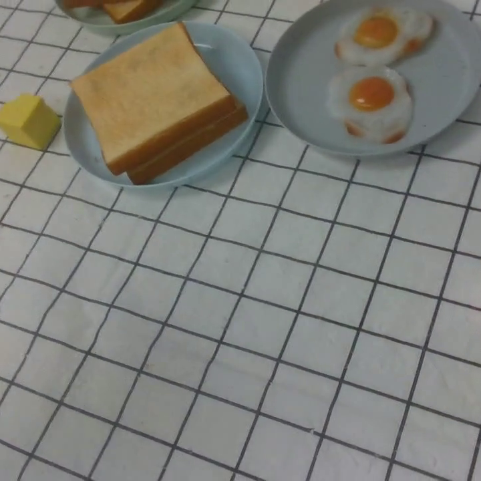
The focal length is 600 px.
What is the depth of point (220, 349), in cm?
45.3
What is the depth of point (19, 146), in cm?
58.5
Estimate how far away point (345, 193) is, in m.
0.496
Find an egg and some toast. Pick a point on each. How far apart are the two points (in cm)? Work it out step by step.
Egg: pixel (386, 32), depth ~ 54.8 cm
Toast: pixel (151, 95), depth ~ 52.2 cm
Difference across the image ~ 21.5 cm
Depth difference = 54.8 - 52.2 = 2.6 cm
Total distance = sqrt(difference across the image**2 + depth difference**2) = sqrt(21.5**2 + 2.6**2) = 21.7 cm
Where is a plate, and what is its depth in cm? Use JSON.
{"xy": [443, 71], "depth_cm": 53.1}
